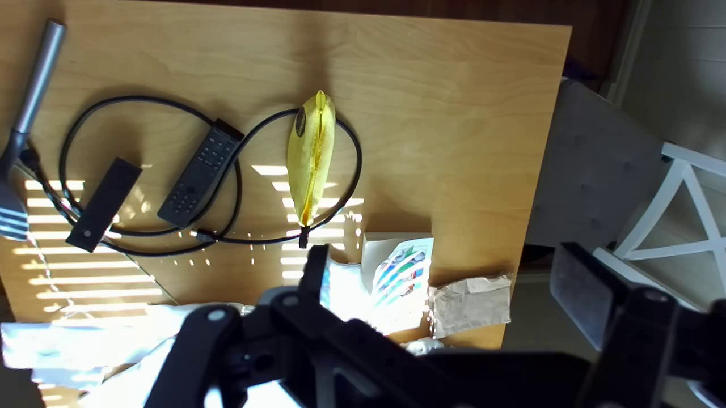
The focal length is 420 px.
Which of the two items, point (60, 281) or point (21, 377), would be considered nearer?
point (60, 281)

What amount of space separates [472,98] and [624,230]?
829mm

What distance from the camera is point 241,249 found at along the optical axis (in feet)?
2.339

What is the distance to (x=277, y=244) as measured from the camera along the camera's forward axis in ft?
2.364

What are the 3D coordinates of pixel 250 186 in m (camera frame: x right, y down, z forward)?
(-0.187, -0.033, 0.671)

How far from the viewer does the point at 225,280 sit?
2.398 ft

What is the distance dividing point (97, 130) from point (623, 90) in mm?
1586

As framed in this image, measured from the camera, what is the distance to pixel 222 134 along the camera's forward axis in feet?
1.985

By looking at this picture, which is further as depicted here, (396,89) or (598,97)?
(598,97)

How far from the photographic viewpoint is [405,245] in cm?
73.1

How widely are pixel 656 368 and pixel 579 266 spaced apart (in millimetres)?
61

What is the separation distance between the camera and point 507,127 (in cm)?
70.9

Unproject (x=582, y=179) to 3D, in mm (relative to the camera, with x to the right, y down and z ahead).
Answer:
(574, -73, 1107)

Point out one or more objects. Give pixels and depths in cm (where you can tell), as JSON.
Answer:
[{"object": "spatula", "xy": [24, 121], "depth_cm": 56.5}, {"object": "thin black cable", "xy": [139, 98]}]

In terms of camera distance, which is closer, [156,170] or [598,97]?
[156,170]

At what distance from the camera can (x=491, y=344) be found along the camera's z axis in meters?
0.902

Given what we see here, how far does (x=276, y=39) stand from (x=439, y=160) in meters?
0.323

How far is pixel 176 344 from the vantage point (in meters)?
0.095
